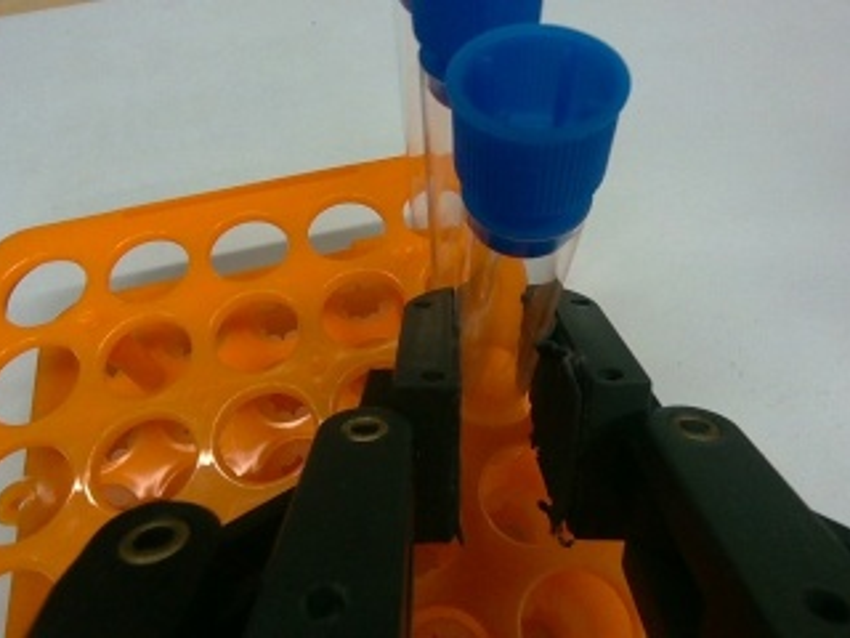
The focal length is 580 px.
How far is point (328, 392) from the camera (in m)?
0.113
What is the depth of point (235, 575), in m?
0.062
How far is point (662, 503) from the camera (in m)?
0.065
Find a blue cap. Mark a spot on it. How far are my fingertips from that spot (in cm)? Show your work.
Where the fingertips would meet: pixel (492, 330), depth ≈ 11.2 cm
Blue cap: pixel (537, 81), depth ≈ 5.3 cm
Forward = object depth - fingertip depth = 5.3 - 11.2 = -5.9 cm
Right of the fingertips ≈ -0.1 cm
Down from the fingertips ≈ -2.4 cm
Total distance = sqrt(forward^2 + right^2 + down^2) = sqrt((-5.9)^2 + (-0.1)^2 + (-2.4)^2) = 6.4 cm
